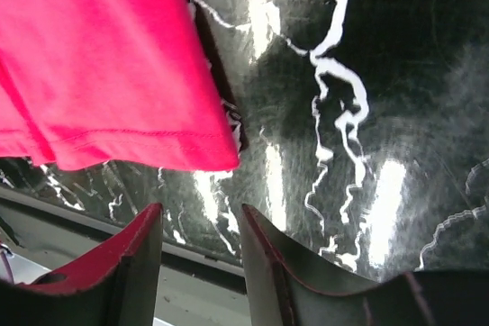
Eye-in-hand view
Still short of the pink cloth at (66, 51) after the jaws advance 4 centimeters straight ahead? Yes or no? yes
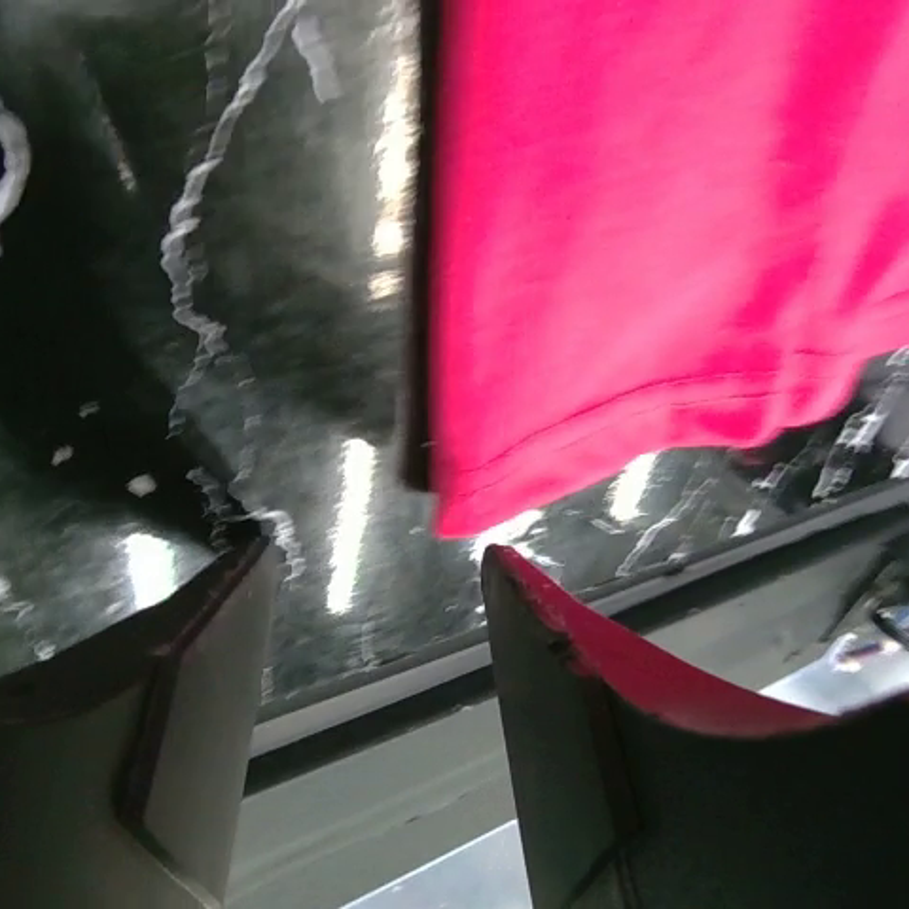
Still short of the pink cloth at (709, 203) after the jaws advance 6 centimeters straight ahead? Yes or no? no
